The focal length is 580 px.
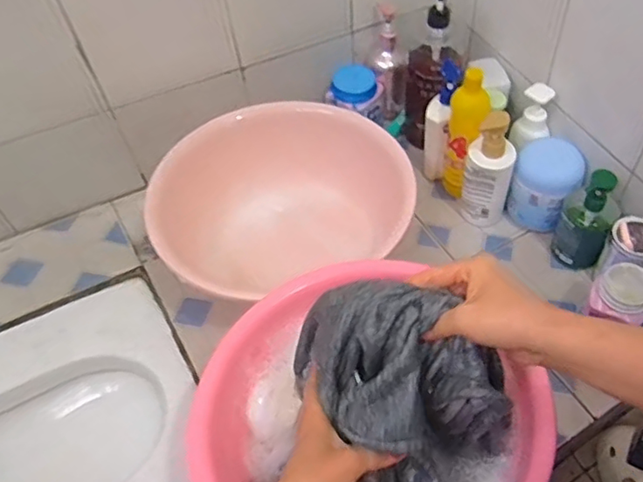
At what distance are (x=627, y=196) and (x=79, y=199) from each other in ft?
2.710

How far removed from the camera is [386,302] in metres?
0.470

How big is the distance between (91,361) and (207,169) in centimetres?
30.7

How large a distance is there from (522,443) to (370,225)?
1.401 ft

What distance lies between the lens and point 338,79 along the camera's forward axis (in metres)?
0.983

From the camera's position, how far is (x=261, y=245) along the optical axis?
89.8cm

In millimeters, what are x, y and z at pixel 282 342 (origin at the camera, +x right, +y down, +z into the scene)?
(-42, 120, 690)

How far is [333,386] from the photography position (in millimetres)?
516

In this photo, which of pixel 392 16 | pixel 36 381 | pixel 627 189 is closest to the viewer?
pixel 627 189

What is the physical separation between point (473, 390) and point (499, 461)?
188mm

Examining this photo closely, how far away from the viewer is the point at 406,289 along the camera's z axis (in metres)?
0.487

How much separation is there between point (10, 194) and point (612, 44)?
0.863 metres

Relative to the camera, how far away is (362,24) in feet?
3.199

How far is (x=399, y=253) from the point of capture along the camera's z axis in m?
0.895

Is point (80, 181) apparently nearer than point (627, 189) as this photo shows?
No

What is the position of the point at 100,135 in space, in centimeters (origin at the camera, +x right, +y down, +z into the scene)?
(-31.2, -15.0, 92.8)

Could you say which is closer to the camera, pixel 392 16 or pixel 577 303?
pixel 577 303

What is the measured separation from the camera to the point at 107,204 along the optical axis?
0.994 meters

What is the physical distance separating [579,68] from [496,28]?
7.06 inches

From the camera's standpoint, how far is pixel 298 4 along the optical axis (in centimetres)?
91.0

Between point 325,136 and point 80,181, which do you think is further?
point 80,181

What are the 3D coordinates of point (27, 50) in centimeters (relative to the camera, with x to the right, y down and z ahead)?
(-34.9, -23.0, 80.2)

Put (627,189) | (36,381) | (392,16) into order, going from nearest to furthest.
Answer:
(627,189) → (36,381) → (392,16)
